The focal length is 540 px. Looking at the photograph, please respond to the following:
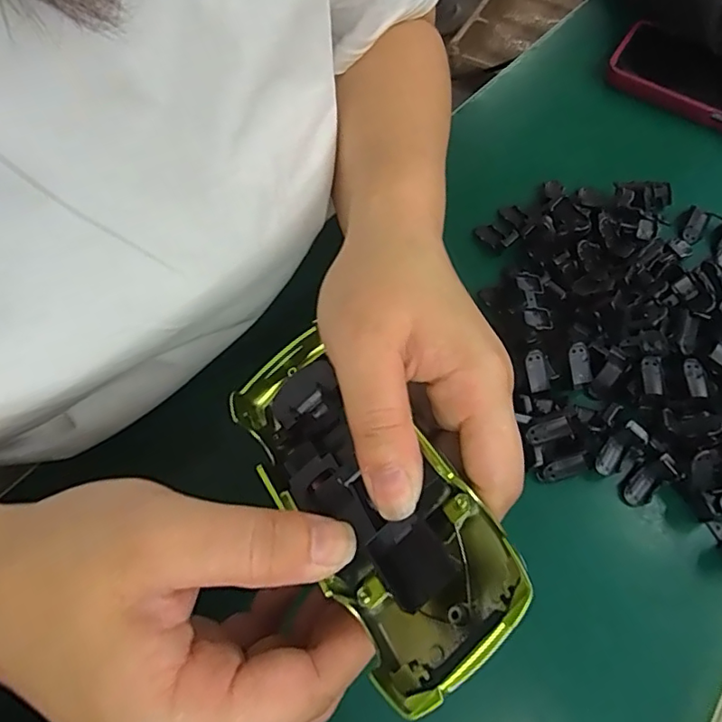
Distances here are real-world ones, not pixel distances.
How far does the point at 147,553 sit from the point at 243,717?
50 millimetres

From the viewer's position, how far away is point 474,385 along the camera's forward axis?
0.579 ft

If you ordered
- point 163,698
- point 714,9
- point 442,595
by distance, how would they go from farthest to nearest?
point 714,9 → point 442,595 → point 163,698

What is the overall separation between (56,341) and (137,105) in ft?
0.297

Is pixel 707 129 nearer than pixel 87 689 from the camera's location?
No

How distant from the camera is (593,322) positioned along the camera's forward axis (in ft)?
0.906

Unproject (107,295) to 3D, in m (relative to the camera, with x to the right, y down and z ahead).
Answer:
(-0.093, -0.027, 0.217)

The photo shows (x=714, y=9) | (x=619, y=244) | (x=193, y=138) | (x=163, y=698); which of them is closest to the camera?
(x=163, y=698)

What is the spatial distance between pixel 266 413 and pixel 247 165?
0.338ft

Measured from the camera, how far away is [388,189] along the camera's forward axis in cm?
21.6

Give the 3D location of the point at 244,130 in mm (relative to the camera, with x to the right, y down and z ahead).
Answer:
(-44, -93, 211)

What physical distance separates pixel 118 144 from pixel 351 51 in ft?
0.459

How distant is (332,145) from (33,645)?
21.9cm

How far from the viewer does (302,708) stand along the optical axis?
0.167 metres

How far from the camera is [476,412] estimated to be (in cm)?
17.9

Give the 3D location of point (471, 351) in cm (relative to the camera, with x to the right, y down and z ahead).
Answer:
(3.9, -0.4, 18.0)

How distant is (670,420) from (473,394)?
0.476 feet

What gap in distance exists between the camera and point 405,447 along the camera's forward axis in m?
0.173

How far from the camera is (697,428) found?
25.1 cm

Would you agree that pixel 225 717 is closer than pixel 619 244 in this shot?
Yes

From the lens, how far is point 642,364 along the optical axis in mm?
264

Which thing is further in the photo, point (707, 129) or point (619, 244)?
point (707, 129)

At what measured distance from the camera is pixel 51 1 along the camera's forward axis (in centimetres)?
15.5
